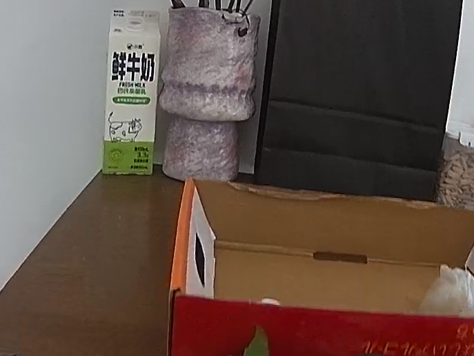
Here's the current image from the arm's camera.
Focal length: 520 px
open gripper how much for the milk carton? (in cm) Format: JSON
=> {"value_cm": 6.8}
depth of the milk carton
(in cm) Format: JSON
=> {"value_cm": 67.1}
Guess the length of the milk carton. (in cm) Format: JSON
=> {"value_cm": 23.5}
